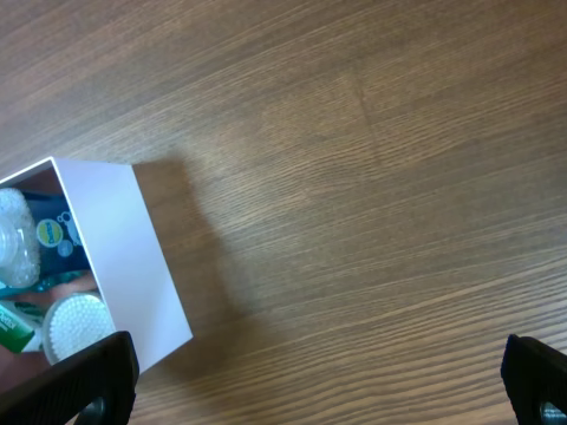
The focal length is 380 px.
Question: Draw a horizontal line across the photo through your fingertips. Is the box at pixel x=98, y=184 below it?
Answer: No.

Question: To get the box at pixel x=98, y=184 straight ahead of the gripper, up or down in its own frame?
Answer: Down.

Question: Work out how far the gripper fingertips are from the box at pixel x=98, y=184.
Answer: 32.3 cm.

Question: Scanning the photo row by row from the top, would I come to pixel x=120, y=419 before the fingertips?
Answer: No.

